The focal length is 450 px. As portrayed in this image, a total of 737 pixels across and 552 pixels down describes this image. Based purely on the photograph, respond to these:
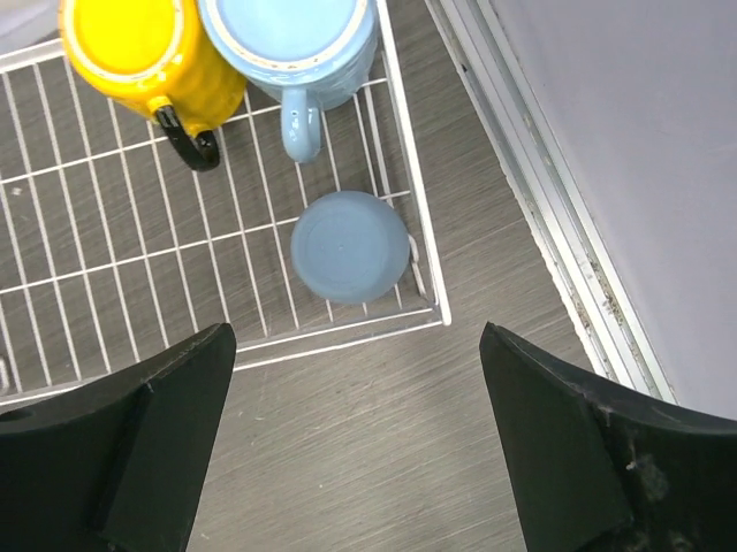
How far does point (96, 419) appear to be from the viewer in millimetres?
75

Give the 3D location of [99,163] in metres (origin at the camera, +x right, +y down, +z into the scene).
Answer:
(-0.230, -0.103, 0.393)

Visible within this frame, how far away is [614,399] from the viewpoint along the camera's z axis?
0.274 ft

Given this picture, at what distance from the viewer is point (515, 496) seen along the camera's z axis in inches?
4.69

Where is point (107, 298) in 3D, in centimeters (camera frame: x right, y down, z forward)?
(-22.8, 1.5, 40.1)

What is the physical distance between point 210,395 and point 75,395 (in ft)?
0.146

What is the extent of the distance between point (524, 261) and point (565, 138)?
0.349 feet

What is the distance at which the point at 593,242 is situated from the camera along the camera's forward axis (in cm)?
37.8

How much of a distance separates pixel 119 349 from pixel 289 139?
10.42 inches

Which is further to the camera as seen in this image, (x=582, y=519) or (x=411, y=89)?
(x=411, y=89)

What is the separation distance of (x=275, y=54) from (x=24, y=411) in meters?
0.228

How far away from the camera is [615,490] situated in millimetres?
71

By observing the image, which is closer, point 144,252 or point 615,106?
point 615,106

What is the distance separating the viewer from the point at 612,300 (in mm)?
381

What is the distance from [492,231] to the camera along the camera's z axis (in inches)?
14.84

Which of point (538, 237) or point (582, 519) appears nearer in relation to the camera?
point (582, 519)

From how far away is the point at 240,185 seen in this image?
38.7 centimetres

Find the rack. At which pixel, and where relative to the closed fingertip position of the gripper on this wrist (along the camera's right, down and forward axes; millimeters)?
(115, 236), offset (-216, -58, 247)
